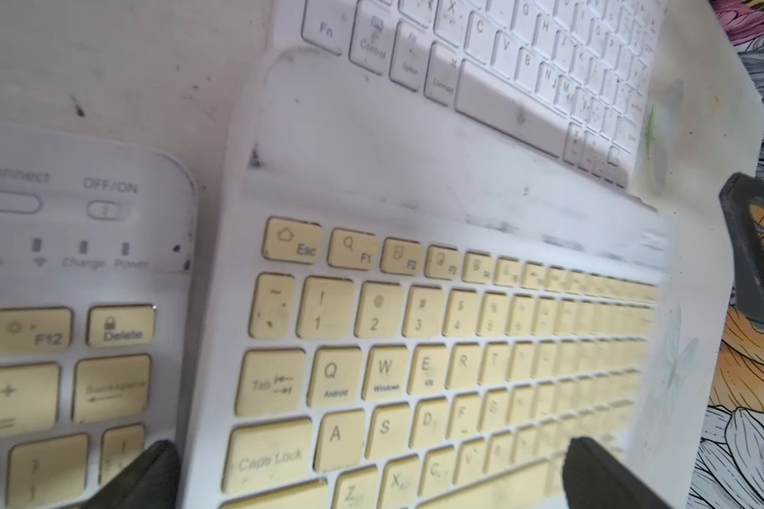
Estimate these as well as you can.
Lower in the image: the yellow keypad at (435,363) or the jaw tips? The jaw tips.
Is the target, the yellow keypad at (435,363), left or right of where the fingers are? Right.
